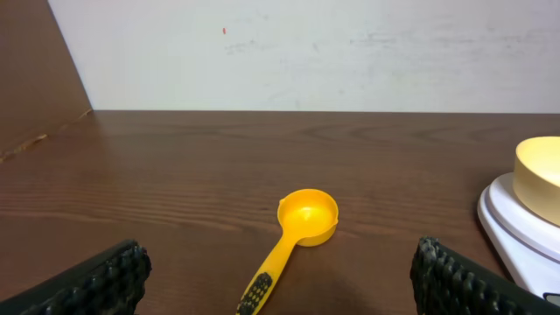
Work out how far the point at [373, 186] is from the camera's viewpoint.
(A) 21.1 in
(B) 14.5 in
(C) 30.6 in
B
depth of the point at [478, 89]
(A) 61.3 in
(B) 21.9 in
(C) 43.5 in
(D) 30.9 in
B
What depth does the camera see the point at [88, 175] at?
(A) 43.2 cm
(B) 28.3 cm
A
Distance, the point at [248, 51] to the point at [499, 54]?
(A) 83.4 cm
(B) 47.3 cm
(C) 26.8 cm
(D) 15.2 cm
B
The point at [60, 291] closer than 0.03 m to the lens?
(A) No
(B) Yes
A
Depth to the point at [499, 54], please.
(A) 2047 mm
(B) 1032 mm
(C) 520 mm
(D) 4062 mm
C
